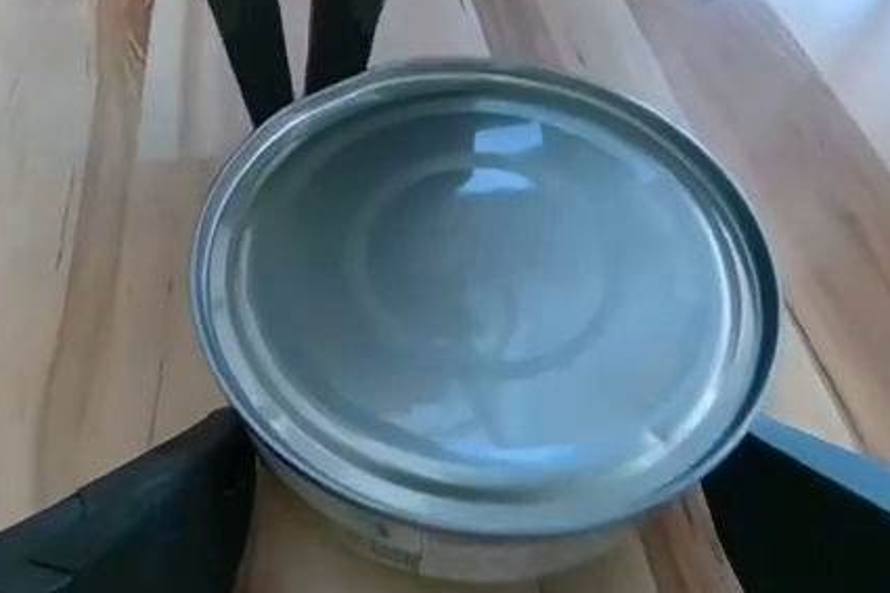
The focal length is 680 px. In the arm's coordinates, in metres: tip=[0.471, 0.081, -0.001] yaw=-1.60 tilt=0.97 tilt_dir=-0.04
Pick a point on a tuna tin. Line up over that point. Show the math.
Tuna tin: pixel (486, 306)
Where the gripper would land: (488, 431)
Gap right in the image ≈ -0.003 m
Gap up in the image ≈ 0.004 m
Image right, in the arm's axes = (cos(yaw), sin(yaw)) = (cos(-1.60), sin(-1.60)) = (-0.029, -1.000)
Image up, in the arm's axes = (-sin(yaw), cos(yaw)) = (1.000, -0.029)
Move = gap right × image right + gap up × image up = -0.003 × (-0.029, -1.000) + 0.004 × (1.000, -0.029) = (0.004, 0.003) m
Goal = tip + move = (0.471, 0.081) + (0.004, 0.003) = (0.475, 0.084) m
Length of the move = √(0.004² + 0.003²) = 0.005 m
Lined up before the move (within 0.02 m)? 0.005 < 0.02, so yes
